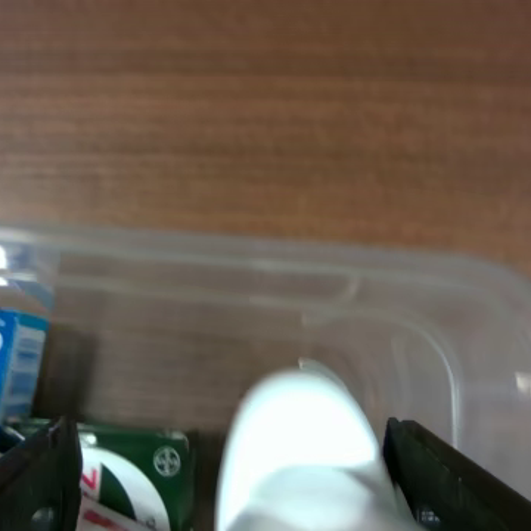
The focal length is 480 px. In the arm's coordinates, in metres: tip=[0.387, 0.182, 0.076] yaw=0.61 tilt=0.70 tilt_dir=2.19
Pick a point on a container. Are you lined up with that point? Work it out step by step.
Container: pixel (188, 311)
Going straight down, the gripper lands at: (247, 419)
Error right in the image ≈ -0.024 m
Error up in the image ≈ 0.041 m
Image right, in the arm's axes = (cos(yaw), sin(yaw)) = (cos(0.61), sin(0.61)) = (0.820, 0.573)
Image up, in the arm's axes = (-sin(yaw), cos(yaw)) = (-0.573, 0.820)
Move = error right × image right + error up × image up = -0.024 × (0.820, 0.573) + 0.041 × (-0.573, 0.820) = (-0.043, 0.020) m
New position = tip + move = (0.387, 0.182) + (-0.043, 0.020) = (0.344, 0.202) m
Length of the move = √((-0.043)² + 0.020²) = 0.047 m
Lined up (within 0.02 m)? 0.047 ≥ 0.02, so no
